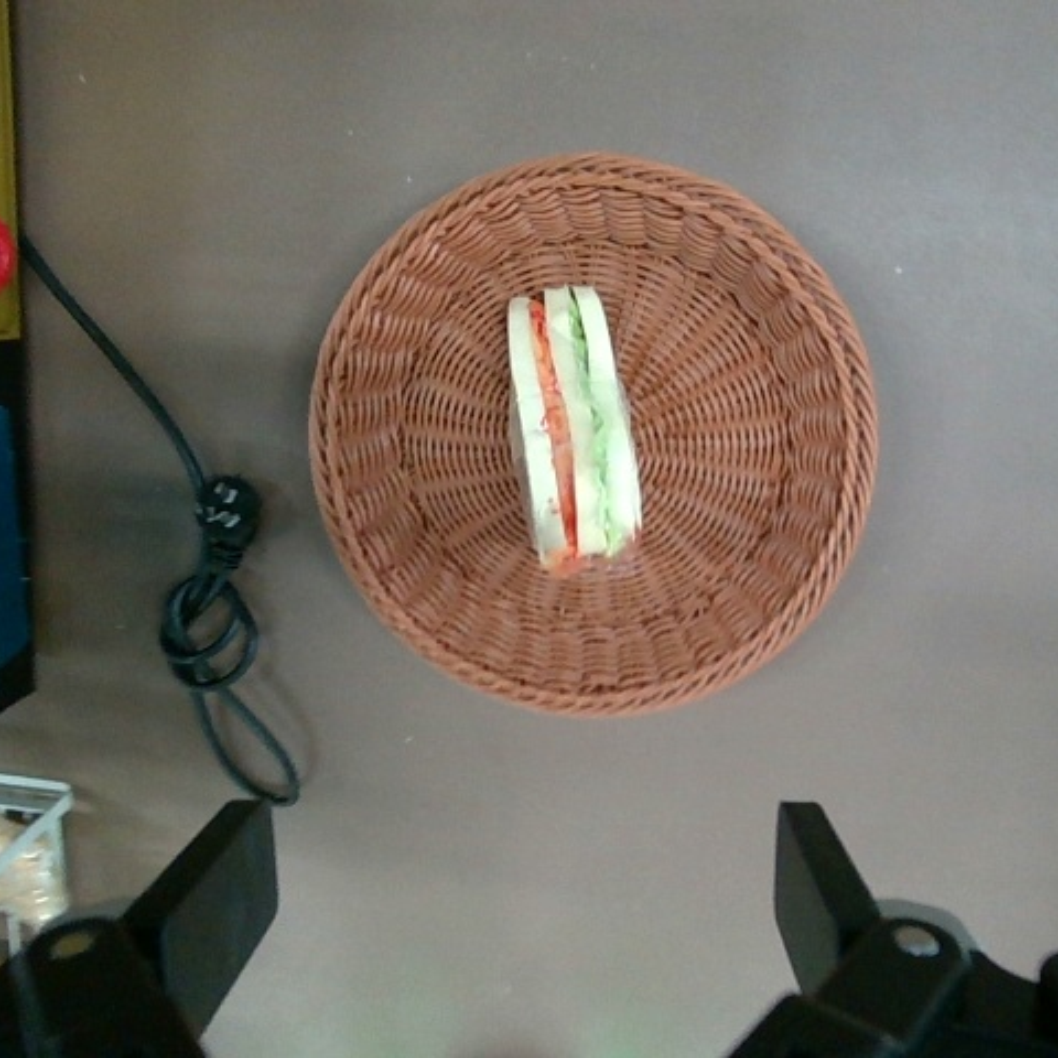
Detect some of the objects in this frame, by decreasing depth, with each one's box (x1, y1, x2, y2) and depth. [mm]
1. brown wicker basket: [311, 154, 877, 714], 462 mm
2. sandwich: [507, 287, 641, 575], 385 mm

